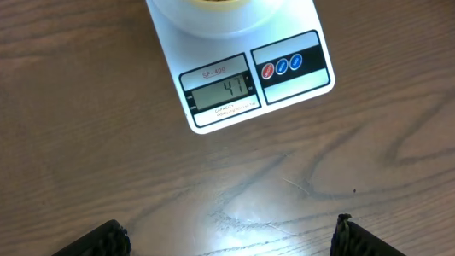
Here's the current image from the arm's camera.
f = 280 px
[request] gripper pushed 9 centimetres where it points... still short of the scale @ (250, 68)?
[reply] Yes
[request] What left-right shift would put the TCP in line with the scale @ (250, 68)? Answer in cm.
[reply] 1.8 centimetres to the right.
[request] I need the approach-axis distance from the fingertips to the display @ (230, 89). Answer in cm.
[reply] It's 19.3 centimetres.
